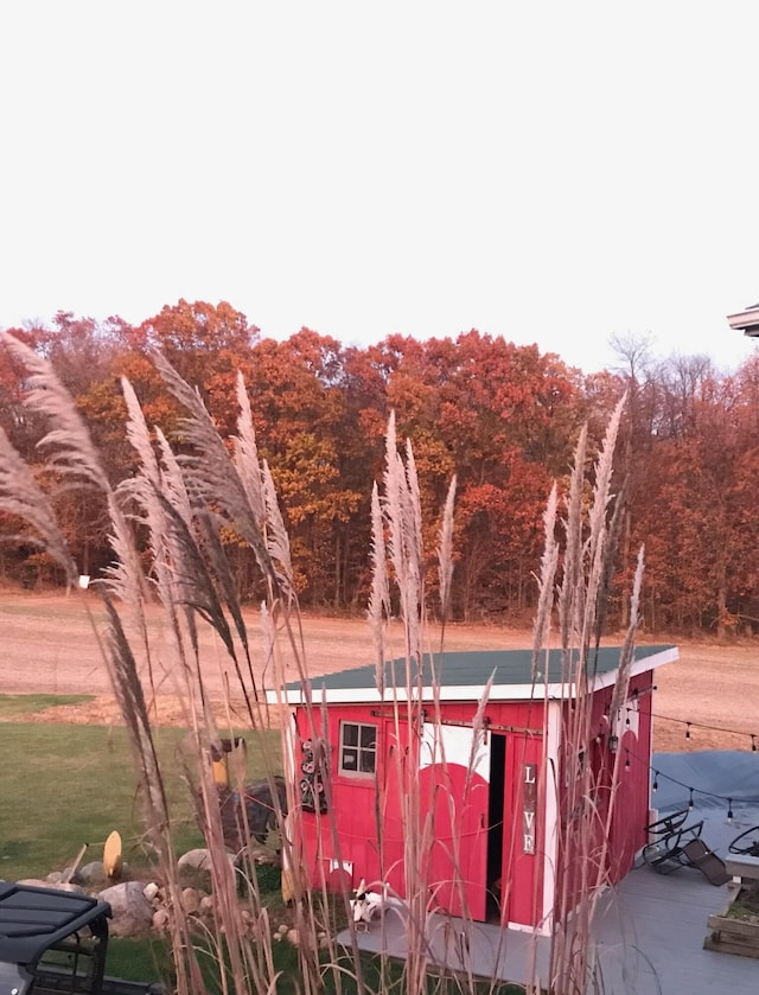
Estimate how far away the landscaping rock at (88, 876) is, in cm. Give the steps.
Edge pixels: (73, 879), (107, 879)
True span: about 28.4 cm
Span in the image = 107 - 73 = 34 px
Focal length: about 900 px
Distance from the camera = focal length * true span / span in the image = 900 * 28.4 / 34 = 751.8 cm
